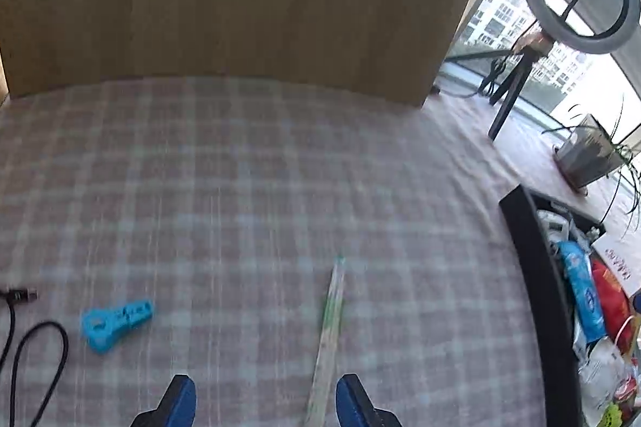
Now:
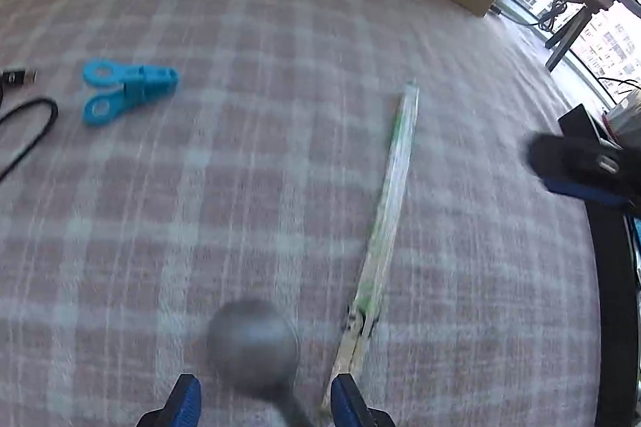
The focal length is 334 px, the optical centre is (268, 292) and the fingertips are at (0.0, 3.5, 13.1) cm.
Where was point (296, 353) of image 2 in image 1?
out of view
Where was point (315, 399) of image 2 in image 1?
out of view
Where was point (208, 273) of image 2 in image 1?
out of view
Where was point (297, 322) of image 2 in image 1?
out of view
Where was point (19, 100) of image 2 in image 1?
[31, 319]
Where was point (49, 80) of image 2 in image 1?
[50, 298]
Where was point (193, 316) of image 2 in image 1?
out of view
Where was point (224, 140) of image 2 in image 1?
[195, 359]
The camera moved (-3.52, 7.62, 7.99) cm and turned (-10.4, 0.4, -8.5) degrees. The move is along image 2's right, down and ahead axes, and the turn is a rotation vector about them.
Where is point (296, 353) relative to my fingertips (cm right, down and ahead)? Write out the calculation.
Match in image 1: out of view, so can't triangulate
Estimated depth ≈ 14.2 cm
Right of the camera = (x − centre x) × depth ÷ focal length = (296 − 268) × 14.2 ÷ 334 = 1.2 cm
Down from the camera = (y − centre y) × depth ÷ focal length = (353 − 292) × 14.2 ÷ 334 = 2.6 cm
Offset = (right, down, depth) − fingertips = (1.2, 2.6, 14.2) − (0.0, 3.5, 13.1) = (1.2, -0.9, 1.1) cm
Between the fingers? maybe
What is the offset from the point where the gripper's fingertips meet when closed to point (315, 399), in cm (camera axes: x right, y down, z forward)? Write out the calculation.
Match in image 1: out of view, so can't triangulate
Estimated depth ≈ 13.8 cm
Right of the camera ≈ 2.0 cm
Down from the camera ≈ 4.6 cm
Offset = (right, down, depth) − fingertips = (2.0, 4.6, 13.8) − (0.0, 3.5, 13.1) = (2.0, 1.1, 0.7) cm
Between the fingers? maybe
